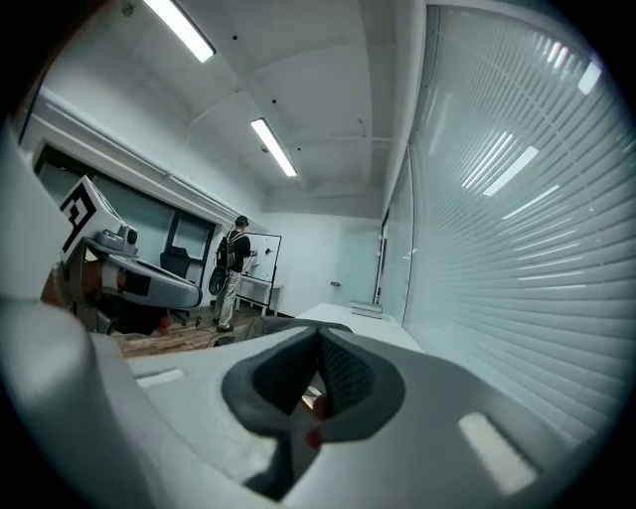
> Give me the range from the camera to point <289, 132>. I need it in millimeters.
Approximately 2393 mm.
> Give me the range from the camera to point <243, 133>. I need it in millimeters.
Approximately 2341 mm.
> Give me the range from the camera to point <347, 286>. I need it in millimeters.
Approximately 3078 mm.
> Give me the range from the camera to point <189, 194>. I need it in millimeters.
Approximately 2078 mm.
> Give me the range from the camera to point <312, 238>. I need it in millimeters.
Approximately 3550 mm.
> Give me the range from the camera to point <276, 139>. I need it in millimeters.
Approximately 1943 mm.
